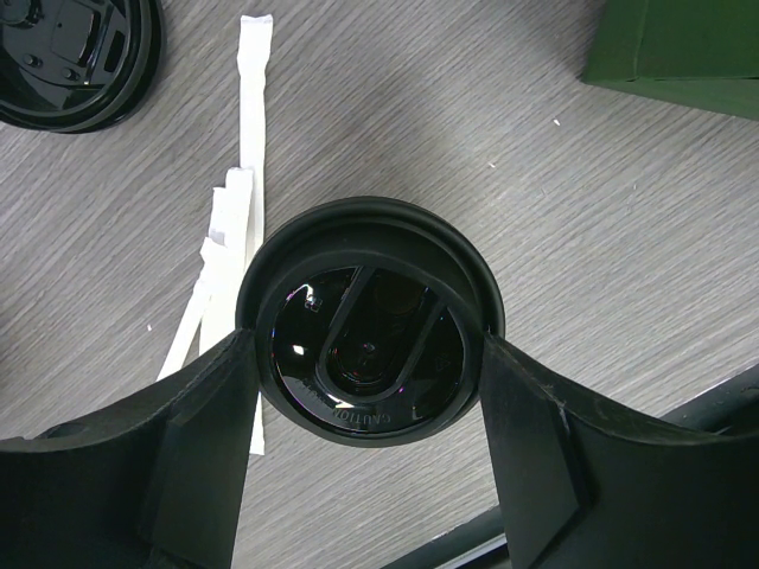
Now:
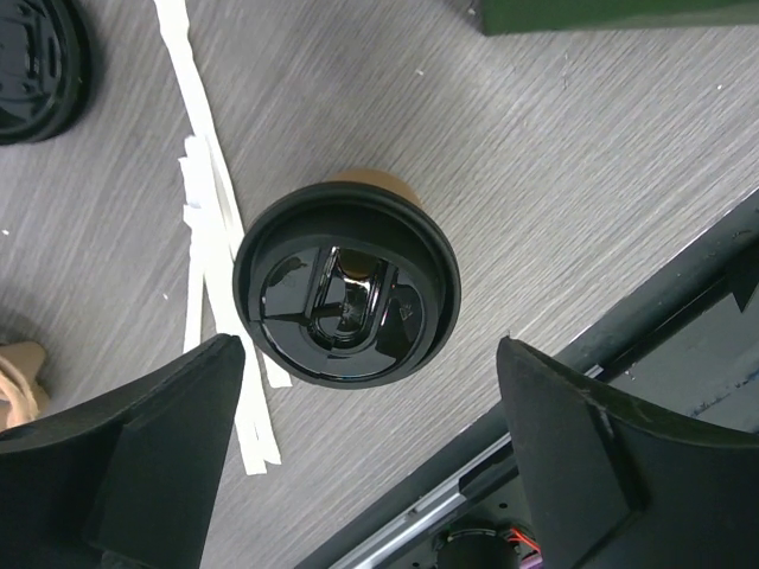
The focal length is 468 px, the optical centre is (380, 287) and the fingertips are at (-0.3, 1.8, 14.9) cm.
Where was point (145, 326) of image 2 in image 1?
[113, 355]
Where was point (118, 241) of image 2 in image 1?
[114, 256]
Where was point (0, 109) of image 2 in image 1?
[30, 88]
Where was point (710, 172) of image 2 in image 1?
[742, 326]
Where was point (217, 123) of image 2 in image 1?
[268, 162]
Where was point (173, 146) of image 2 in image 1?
[211, 173]
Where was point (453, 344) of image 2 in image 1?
[451, 443]
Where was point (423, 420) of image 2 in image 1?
[397, 518]
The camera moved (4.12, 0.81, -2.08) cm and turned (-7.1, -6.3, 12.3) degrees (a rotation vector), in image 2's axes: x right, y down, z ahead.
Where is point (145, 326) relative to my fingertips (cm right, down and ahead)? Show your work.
Same point in image 1: (113, 355)
Lens distortion: small
With the camera's turn undone = (113, 355) rotated by (7.1, 6.3, -12.3) degrees = (194, 341)
Disparity in x = 194 − 145 = 49 px
Pixels from centre = 194 − 380 = -186 px
Depth = (focal length × move right − pixels from centre × move ahead) ÷ disparity = (468 × 4.12 − (-186) × (-2.08)) ÷ 49 = (1928.16 − 386.88) ÷ 49 = 1541.28 ÷ 49 = 31.5 cm
Right of the camera ≈ -16.1 cm
Down from the camera ≈ 2.7 cm
From the fingertips = (right, down, depth) − fingertips = (-16.1, 2.7, 31.5) − (-0.3, 1.8, 14.9) = (-15.8, 0.9, 16.6) cm
Is that point where the fingertips would close? no
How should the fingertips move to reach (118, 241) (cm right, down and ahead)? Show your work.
Same point in image 1: (114, 256)
Lens distortion: small
With the camera's turn undone = (114, 256) rotated by (7.1, 6.3, -12.3) degrees = (170, 251)
Disparity in x = 170 − 118 = 52 px
Pixels from centre = 170 − 380 = -210 px
Depth = (focal length × move right − pixels from centre × move ahead) ÷ disparity = (468 × 4.12 − (-210) × (-2.08)) ÷ 52 = (1928.16 − 436.8) ÷ 52 = 1491.36 ÷ 52 = 28.7 cm
Right of the camera ≈ -16.3 cm
Down from the camera ≈ -2.8 cm
From the fingertips = (right, down, depth) − fingertips = (-16.3, -2.8, 28.7) − (-0.3, 1.8, 14.9) = (-16.0, -4.6, 13.8) cm
Is that point where the fingertips would close? no
